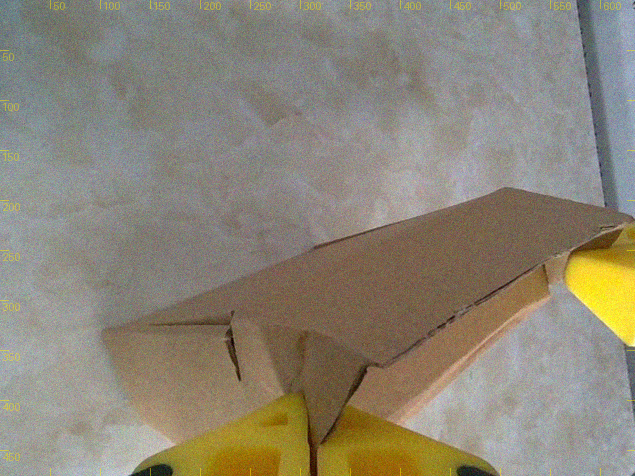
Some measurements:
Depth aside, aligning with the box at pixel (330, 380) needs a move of 3 mm right and 15 mm up.
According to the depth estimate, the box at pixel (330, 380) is 83 mm from the camera.
